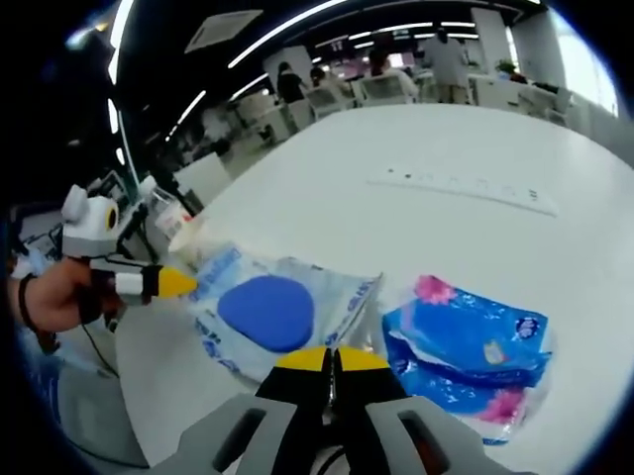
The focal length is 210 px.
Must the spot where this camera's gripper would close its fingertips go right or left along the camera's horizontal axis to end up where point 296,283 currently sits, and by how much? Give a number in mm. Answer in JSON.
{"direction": "left", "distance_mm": 38}

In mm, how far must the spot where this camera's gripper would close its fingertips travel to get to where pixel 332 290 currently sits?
47

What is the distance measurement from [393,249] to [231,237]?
27.6 centimetres

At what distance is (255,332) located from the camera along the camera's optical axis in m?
0.159

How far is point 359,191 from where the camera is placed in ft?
0.999

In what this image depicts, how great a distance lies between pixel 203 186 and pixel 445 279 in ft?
6.363

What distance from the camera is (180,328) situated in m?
0.237

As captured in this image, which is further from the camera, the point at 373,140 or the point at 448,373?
the point at 373,140

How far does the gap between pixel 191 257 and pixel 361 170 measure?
0.982 feet

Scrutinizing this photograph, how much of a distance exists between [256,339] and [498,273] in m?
0.223

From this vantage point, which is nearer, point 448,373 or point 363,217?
point 448,373

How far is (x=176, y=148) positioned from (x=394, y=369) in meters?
4.916

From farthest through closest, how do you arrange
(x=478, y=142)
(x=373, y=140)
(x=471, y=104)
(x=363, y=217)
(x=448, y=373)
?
(x=471, y=104) → (x=373, y=140) → (x=478, y=142) → (x=363, y=217) → (x=448, y=373)

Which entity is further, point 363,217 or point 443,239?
point 363,217

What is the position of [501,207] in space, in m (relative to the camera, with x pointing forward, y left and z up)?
(0.189, -0.216, 0.050)

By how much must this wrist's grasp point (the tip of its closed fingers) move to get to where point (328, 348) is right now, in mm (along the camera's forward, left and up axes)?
(-25, 10, 2)

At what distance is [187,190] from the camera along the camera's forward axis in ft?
4.901

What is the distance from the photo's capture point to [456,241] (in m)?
0.187

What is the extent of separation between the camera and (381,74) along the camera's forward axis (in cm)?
140.5

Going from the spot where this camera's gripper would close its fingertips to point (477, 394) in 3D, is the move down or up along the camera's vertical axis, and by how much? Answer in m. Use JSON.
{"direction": "down", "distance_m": 0.044}

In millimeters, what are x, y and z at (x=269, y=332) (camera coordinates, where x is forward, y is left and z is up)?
(154, 44, -68)

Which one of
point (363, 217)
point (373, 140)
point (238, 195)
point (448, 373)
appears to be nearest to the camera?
point (448, 373)

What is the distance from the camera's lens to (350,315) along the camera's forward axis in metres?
0.138

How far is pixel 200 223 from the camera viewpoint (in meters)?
0.244

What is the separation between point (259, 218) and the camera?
358 millimetres

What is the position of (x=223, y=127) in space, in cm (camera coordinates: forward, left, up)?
(363.9, 222.9, 262.3)

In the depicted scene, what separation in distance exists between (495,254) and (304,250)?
21.7 cm
